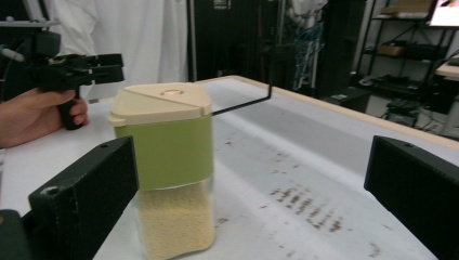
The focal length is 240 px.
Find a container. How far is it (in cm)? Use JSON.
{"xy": [161, 115], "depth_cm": 13.4}
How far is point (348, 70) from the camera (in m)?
2.319
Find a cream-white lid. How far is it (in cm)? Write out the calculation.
Pixel: (154, 103)
Endpoints: (111, 107), (209, 97)
Apparent span = √((209 − 111)² + (107 − 97)²) = 99 px
Real span ≈ 6.0 cm
Depth = focal length × real span ÷ apparent span = 240 × 6.0 ÷ 99 = 14.5 cm
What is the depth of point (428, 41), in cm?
245.1
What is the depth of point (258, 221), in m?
0.220
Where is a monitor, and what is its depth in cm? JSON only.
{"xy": [444, 13], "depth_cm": 118.0}
